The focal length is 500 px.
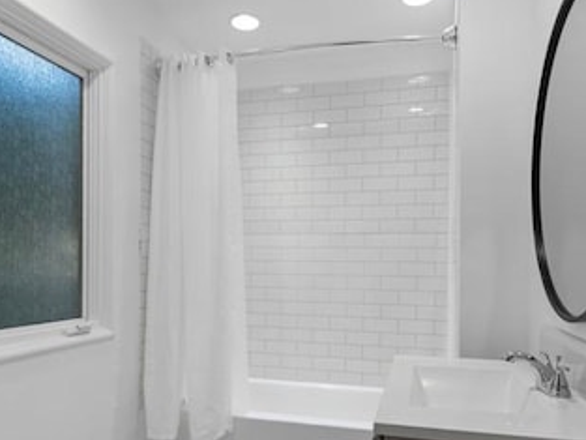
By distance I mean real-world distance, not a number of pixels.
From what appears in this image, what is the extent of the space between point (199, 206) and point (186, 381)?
33.9 inches

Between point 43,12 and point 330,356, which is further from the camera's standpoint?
point 330,356

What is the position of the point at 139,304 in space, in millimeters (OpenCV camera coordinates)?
(-767, 428, 2471)

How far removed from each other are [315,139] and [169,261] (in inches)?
56.3

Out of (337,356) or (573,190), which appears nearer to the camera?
(573,190)

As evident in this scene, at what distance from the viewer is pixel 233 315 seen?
2468 mm

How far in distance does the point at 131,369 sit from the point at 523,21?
2277 millimetres

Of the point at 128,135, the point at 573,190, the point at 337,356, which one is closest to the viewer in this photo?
the point at 573,190

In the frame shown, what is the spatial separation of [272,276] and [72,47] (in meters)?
1.86

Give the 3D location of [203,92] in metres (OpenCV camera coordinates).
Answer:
(-0.45, -0.61, 2.56)

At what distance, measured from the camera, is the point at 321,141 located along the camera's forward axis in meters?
3.42

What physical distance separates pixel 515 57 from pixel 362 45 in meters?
0.95

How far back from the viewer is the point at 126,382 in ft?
7.63

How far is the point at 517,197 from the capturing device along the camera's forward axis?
2.02m

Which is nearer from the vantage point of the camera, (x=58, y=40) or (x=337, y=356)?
(x=58, y=40)

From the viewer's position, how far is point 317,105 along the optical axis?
3.45m

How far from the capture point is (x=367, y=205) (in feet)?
10.8

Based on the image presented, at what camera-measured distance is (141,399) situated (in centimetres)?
245

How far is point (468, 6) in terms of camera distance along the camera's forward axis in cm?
213

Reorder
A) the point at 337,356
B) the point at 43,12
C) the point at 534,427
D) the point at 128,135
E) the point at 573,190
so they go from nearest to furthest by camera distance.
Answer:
the point at 534,427, the point at 573,190, the point at 43,12, the point at 128,135, the point at 337,356

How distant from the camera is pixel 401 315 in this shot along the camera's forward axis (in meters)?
3.18

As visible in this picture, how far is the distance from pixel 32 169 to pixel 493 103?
1839 millimetres

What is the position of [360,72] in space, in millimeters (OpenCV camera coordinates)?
(429, -930, 3352)
